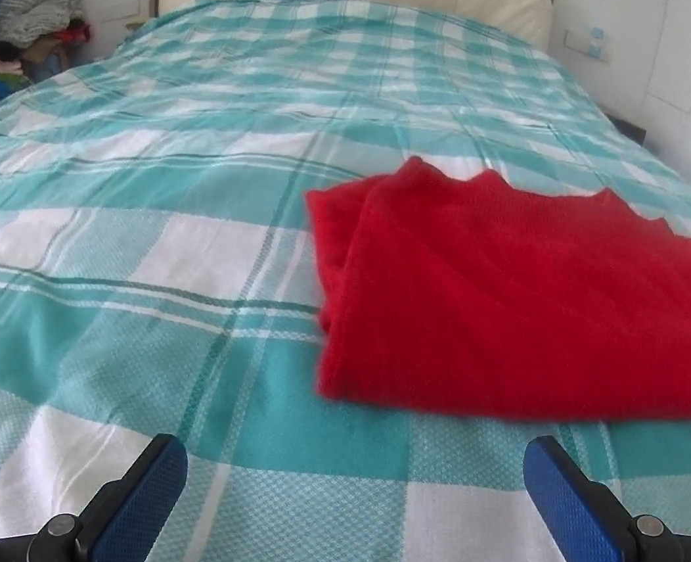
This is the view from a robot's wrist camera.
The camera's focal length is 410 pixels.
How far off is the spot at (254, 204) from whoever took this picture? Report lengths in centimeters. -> 30.0 cm, roughly.
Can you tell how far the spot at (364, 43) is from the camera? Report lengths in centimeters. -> It's about 114.9 cm away.
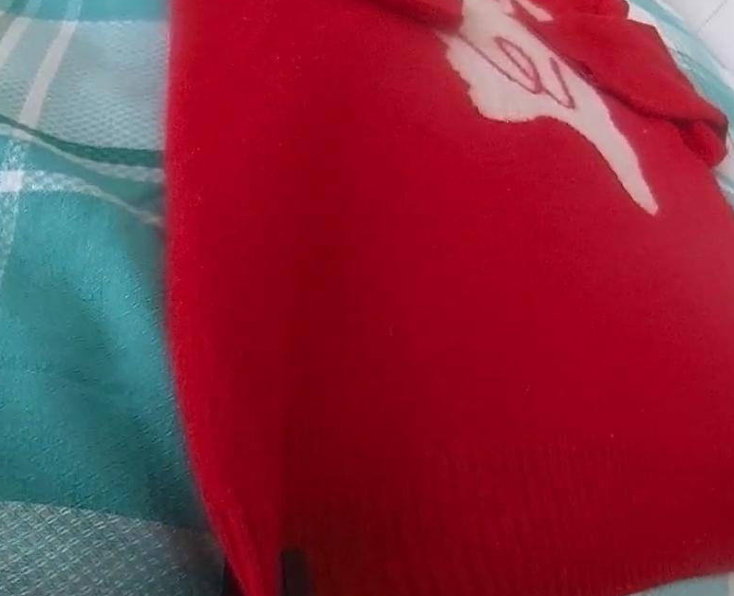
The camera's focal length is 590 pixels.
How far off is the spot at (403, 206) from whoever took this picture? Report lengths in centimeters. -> 16.9 cm, roughly.
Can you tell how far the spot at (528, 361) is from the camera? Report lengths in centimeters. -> It's about 16.1 cm away.
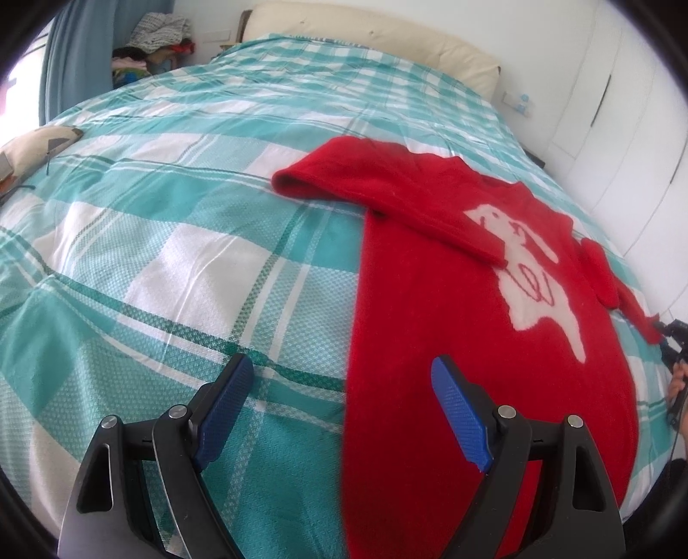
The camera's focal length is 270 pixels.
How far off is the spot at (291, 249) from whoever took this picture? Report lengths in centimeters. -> 18.2 cm, roughly.
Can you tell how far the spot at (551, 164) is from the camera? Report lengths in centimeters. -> It's about 135.9 cm away.
